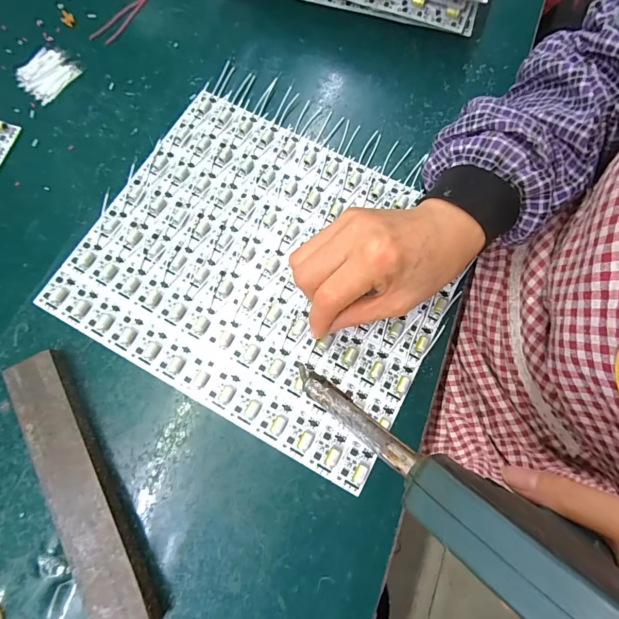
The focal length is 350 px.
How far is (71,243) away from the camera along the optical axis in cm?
29.1

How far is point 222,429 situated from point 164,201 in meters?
0.197

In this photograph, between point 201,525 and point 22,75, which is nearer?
point 201,525

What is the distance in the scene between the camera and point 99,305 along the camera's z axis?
0.907ft

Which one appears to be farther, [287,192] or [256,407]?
[287,192]

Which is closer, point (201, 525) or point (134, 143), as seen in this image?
point (201, 525)

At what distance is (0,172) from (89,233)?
106 mm

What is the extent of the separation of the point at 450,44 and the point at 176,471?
0.460 m

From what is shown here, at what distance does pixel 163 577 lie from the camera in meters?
0.231

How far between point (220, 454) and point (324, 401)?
3.97 inches

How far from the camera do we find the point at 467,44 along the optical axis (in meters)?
0.349

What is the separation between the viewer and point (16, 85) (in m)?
0.331

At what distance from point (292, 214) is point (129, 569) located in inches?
10.89

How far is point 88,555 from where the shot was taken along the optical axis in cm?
22.0

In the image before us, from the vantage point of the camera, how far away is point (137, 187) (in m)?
0.305

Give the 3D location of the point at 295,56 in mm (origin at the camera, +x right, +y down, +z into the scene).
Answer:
(-14, -253, 349)

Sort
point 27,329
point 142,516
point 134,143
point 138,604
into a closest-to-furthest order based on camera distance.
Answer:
1. point 138,604
2. point 142,516
3. point 27,329
4. point 134,143

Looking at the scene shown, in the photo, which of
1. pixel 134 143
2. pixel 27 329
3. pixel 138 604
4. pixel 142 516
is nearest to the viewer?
pixel 138 604

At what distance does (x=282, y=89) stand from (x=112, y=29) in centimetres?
19.1

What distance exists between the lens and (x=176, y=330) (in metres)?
0.272

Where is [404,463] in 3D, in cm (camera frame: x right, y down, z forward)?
(4.6, 7.5, 16.9)

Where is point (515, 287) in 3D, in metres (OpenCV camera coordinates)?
(0.183, -0.019, 0.309)

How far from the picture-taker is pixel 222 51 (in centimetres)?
34.7
